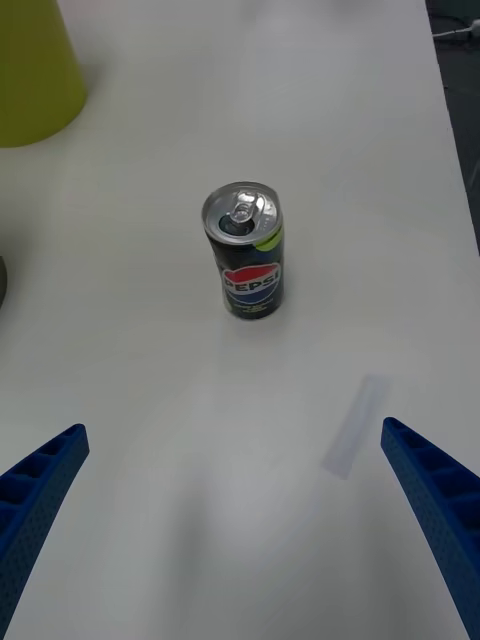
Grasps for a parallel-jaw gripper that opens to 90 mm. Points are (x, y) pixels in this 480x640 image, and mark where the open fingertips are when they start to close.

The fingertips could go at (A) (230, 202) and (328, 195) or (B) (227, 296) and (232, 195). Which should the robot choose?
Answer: B

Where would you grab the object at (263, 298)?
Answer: [[194, 249], [296, 233]]

